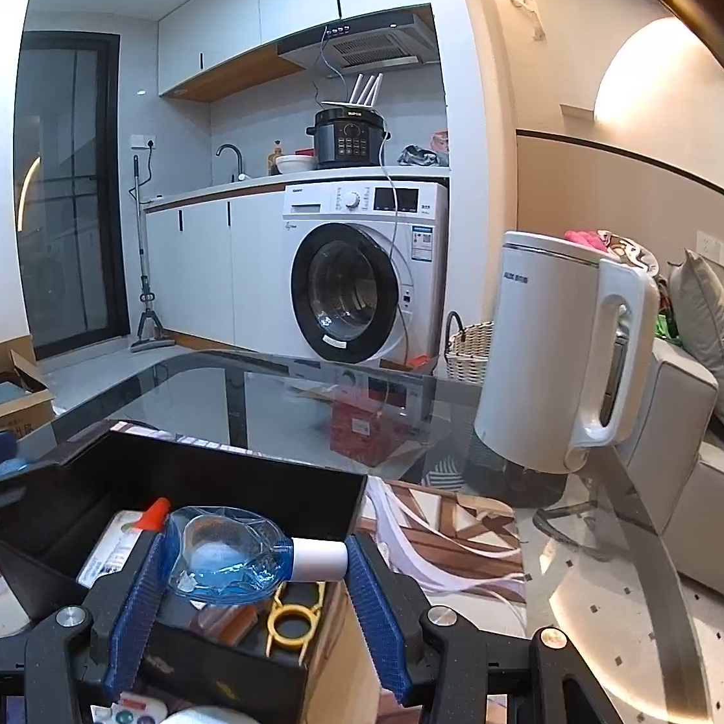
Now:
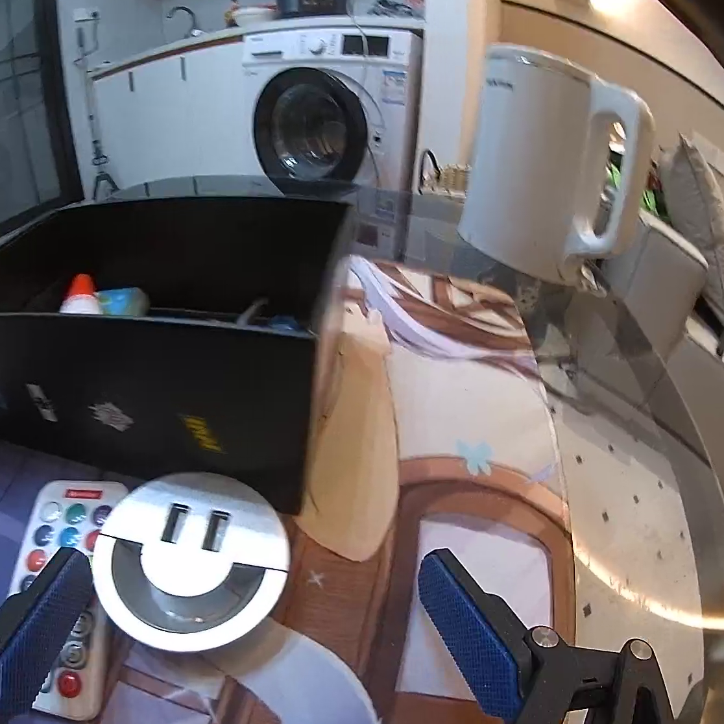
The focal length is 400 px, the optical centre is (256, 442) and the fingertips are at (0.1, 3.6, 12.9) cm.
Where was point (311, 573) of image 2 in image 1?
out of view
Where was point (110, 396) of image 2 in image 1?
[159, 654]
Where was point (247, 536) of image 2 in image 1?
out of view
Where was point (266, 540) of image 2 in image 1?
out of view
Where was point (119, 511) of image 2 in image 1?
out of view
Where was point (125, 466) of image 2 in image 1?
[162, 684]
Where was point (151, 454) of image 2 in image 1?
[182, 680]
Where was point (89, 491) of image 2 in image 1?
[136, 702]
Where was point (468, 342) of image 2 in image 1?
[462, 572]
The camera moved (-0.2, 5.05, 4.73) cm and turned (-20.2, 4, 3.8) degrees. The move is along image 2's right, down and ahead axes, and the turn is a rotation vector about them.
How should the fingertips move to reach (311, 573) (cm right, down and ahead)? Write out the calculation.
Same point in image 1: out of view, so can't triangulate
Depth ≈ 12.5 cm
Right of the camera ≈ 1.8 cm
Down from the camera ≈ 4.3 cm
Offset = (right, down, depth) − fingertips = (1.8, 4.3, 12.5) − (0.1, 3.6, 12.9) = (1.7, 0.7, -0.4) cm
Between the fingers? yes
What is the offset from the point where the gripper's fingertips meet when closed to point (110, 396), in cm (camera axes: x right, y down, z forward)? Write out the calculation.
Same point in image 1: (159, 654)
Lens distortion: too large to triangulate
Depth ≈ 11.6 cm
Right of the camera ≈ -4.5 cm
Down from the camera ≈ -1.4 cm
Offset = (right, down, depth) − fingertips = (-4.5, -1.4, 11.6) − (0.1, 3.6, 12.9) = (-4.6, -5.0, -1.3) cm
Between the fingers? no
